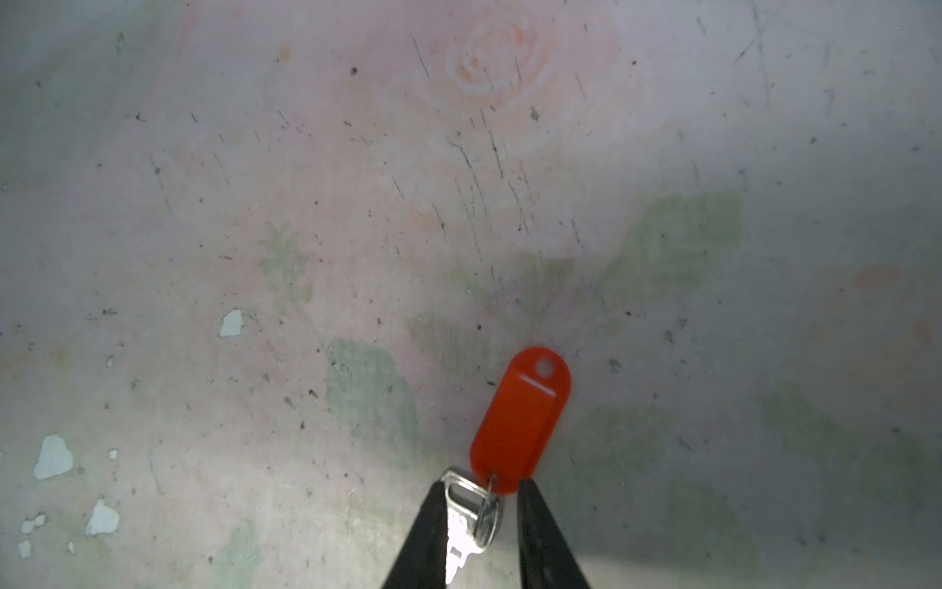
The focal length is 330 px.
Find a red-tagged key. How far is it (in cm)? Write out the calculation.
Pixel: (531, 395)
Edges: (490, 406), (550, 434)
Span in the image = √((550 - 490)² + (434 - 406)²) = 66 px
True span ≈ 2.2 cm
Distance = focal length · true span / span in the image = 330 · 2.2 / 66 = 11.0 cm
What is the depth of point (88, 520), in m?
0.14
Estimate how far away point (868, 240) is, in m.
0.10
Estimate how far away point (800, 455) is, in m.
0.10
